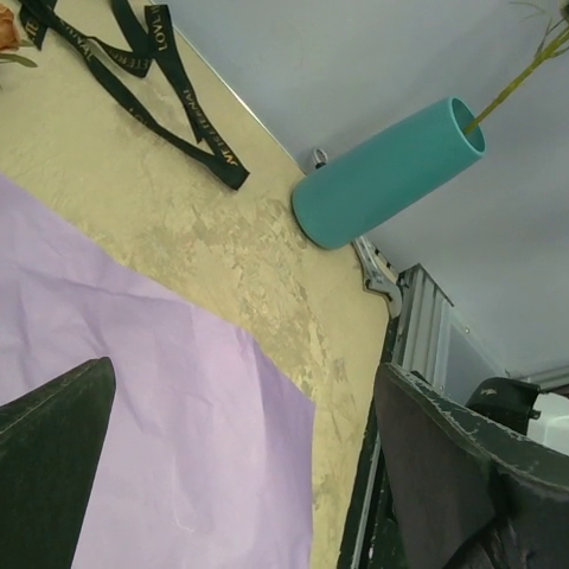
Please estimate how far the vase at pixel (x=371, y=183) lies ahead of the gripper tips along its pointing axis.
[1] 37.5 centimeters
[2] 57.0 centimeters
[1]
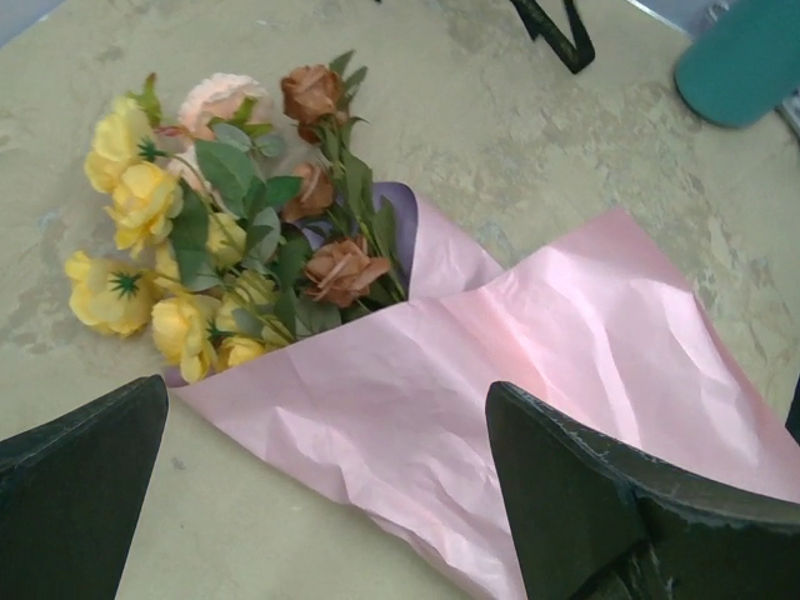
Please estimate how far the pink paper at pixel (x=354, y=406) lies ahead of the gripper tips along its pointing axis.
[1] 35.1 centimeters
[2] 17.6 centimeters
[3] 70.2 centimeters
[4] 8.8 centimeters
[4]
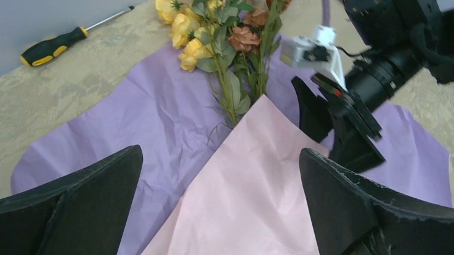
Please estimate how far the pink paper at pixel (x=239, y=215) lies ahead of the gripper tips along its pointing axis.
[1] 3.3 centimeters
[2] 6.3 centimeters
[2]
